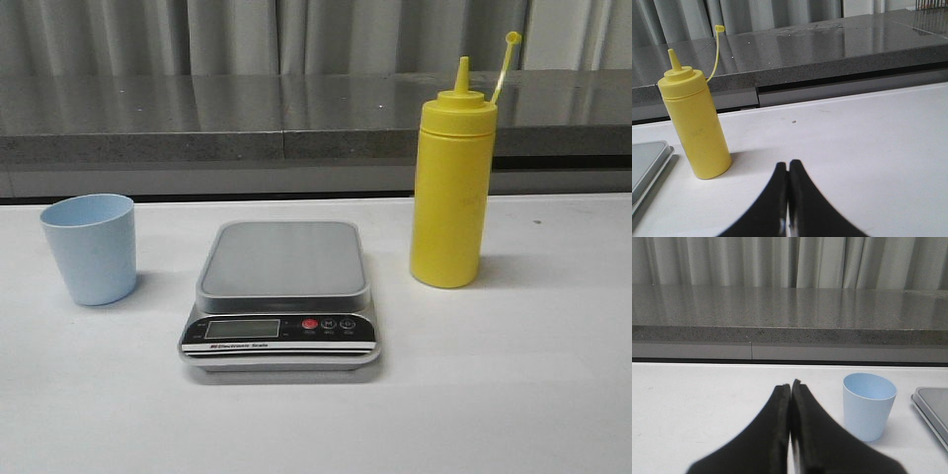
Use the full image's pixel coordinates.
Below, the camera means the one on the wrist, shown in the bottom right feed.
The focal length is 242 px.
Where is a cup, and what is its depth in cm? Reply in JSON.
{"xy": [868, 406], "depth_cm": 33.4}
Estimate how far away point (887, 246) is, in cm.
112.2
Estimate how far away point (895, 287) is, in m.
1.157
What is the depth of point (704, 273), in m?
1.123
